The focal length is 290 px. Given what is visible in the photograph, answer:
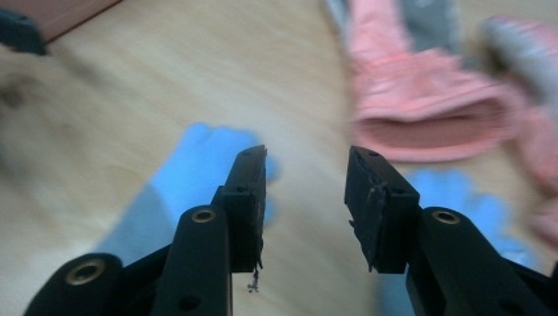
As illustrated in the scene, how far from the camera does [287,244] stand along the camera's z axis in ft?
0.57

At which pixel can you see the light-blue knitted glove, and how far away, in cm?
[191,178], 18.7 cm

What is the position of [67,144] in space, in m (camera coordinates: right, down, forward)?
(-0.158, -0.010, 0.214)

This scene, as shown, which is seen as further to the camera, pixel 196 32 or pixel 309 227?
pixel 196 32

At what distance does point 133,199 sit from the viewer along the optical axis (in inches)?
7.52

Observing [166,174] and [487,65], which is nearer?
[166,174]

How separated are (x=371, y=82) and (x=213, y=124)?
0.388 ft

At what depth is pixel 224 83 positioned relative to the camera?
0.24 m

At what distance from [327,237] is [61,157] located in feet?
0.65

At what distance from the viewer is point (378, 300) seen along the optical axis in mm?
158

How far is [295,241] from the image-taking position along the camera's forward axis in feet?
0.58

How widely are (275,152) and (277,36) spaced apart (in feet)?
0.41

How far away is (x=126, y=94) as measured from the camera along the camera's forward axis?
23.7 cm

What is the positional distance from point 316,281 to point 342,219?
4.1 centimetres

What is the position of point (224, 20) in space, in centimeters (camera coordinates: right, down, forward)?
(-5.3, -13.6, 28.2)

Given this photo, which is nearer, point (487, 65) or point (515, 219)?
point (515, 219)

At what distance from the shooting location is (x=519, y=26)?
19.9 cm

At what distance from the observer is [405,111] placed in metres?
0.17
